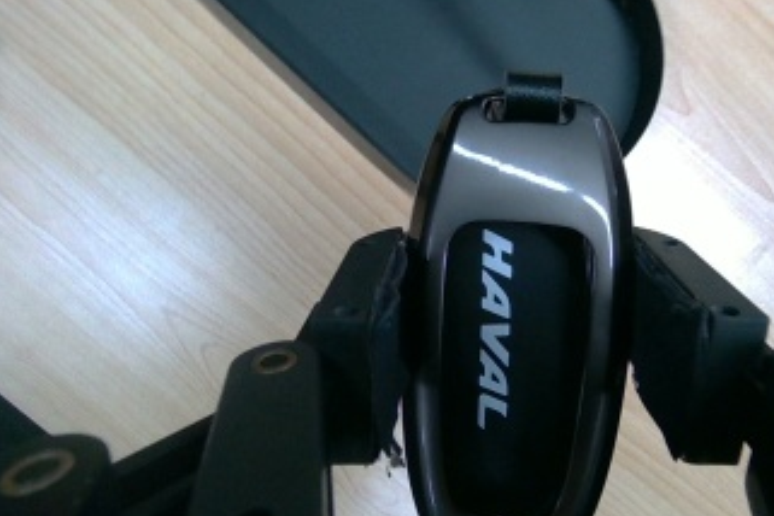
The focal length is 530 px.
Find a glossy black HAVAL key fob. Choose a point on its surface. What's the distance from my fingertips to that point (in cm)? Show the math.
Where the fingertips would meet: pixel (508, 268), depth ≈ 11.2 cm
Glossy black HAVAL key fob: pixel (519, 235), depth ≈ 8.6 cm
Forward = object depth − fingertip depth = 8.6 − 11.2 = -2.6 cm
Right of the fingertips ≈ 0.0 cm
Down from the fingertips ≈ -0.7 cm
Distance = √(forward² + right² + down²) = √((-2.6)² + 0.0² + (-0.7)²) = 2.7 cm
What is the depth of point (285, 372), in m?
0.066
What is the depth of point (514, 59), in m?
0.287
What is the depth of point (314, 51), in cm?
28.3
